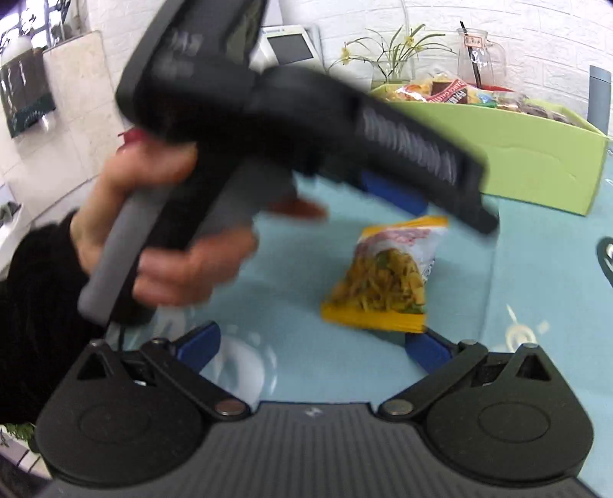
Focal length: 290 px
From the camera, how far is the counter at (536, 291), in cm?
Close to 14.8 cm.

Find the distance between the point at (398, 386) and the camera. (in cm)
Close to 12.7 cm.

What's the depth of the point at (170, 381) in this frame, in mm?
64 mm or so.

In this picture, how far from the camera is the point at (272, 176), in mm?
119 mm or so.

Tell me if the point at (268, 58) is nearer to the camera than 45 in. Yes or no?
Yes

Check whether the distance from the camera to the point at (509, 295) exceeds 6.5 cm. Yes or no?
Yes

